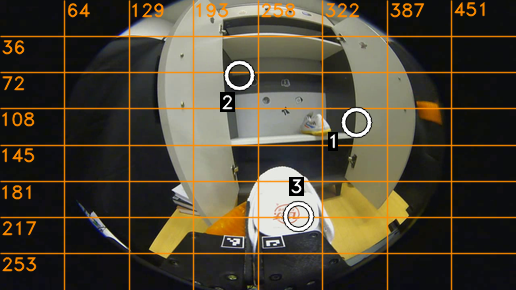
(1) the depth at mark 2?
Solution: 53.8cm
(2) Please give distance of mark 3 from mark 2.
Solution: 65.8cm
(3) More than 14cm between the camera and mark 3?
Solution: no
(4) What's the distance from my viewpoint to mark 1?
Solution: 35.8cm
